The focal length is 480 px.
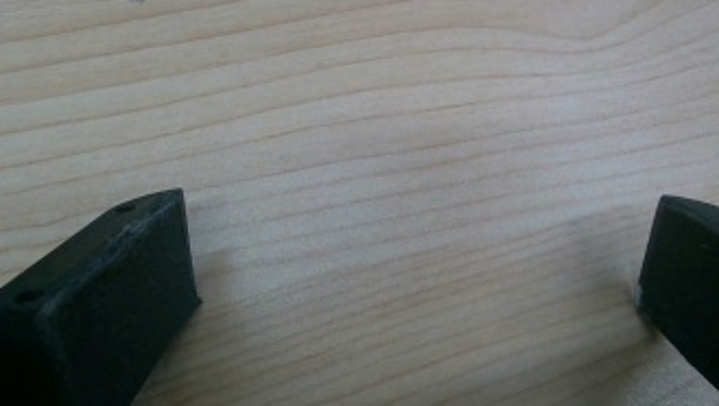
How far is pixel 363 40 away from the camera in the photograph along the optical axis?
0.125m

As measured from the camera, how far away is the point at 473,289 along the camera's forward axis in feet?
0.322

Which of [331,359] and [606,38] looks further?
[606,38]

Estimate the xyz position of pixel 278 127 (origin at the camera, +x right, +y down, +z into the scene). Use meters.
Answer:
(-0.019, -0.018, 0.115)

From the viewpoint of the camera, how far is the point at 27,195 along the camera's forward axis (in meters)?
0.109

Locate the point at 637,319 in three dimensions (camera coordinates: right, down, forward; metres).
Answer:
(0.057, 0.024, 0.095)

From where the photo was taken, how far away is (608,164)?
0.358ft

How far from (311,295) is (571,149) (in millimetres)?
69

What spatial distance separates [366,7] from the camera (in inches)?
5.12

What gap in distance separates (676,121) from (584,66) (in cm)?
2.6

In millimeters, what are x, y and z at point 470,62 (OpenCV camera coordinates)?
(29, -37, 122)

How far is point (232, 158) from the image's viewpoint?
0.112m

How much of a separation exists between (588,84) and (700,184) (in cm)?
3.5

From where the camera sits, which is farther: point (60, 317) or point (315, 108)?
point (315, 108)

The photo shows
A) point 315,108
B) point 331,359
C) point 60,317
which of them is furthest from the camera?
point 315,108

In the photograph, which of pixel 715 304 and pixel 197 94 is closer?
pixel 715 304

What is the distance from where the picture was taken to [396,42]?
125mm

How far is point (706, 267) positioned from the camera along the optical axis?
0.234 ft

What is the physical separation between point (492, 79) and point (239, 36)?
0.222ft

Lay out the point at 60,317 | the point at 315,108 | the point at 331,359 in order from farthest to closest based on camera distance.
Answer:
1. the point at 315,108
2. the point at 331,359
3. the point at 60,317

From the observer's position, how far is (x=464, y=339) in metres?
0.094

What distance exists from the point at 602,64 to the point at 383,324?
8.8cm
